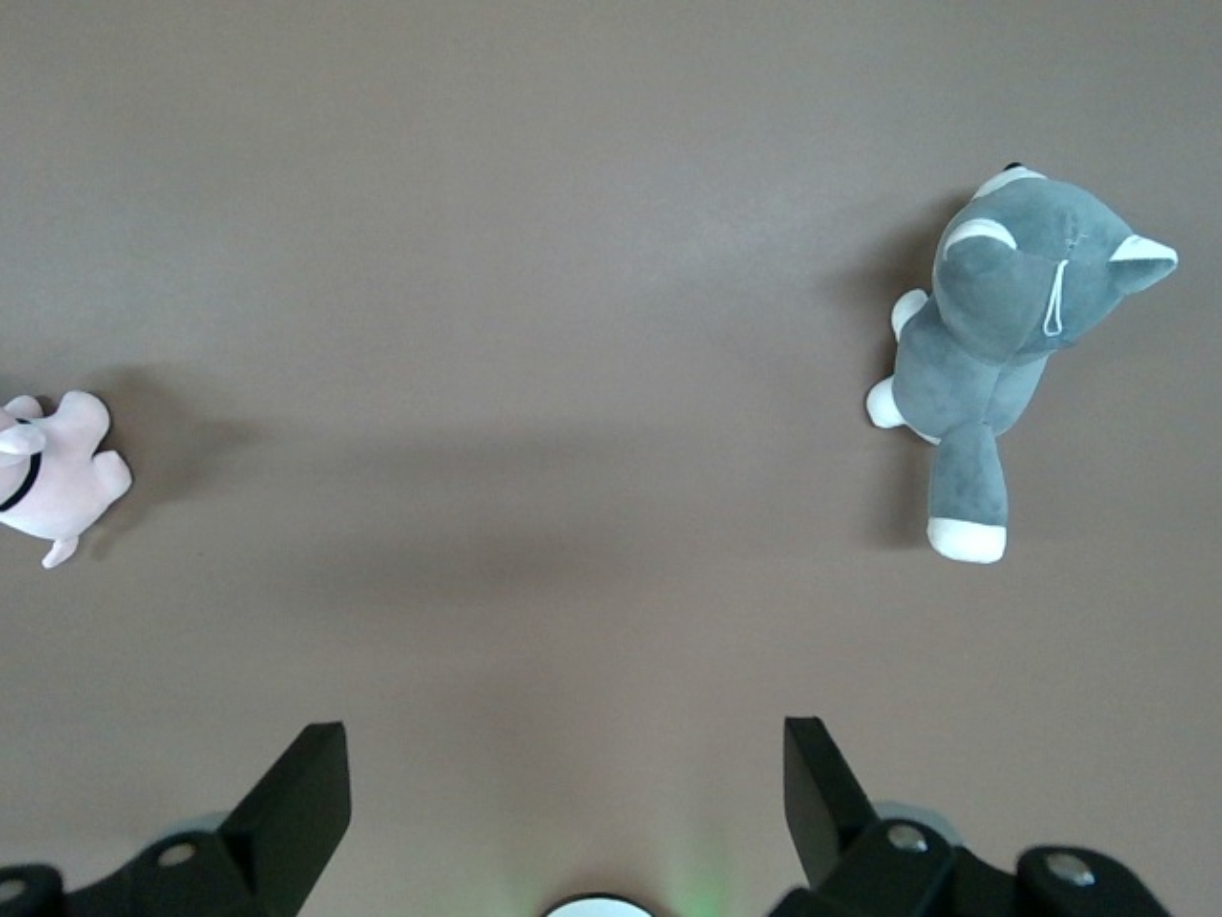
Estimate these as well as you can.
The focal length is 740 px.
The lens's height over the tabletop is 61.5 centimeters.
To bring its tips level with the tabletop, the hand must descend 46.7 centimeters.
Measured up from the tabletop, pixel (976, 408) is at 8.9 centimeters.
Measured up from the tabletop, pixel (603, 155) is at 0.0 centimeters.
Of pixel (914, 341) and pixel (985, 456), pixel (985, 456) is higher.
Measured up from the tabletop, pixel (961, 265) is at 14.0 centimeters.
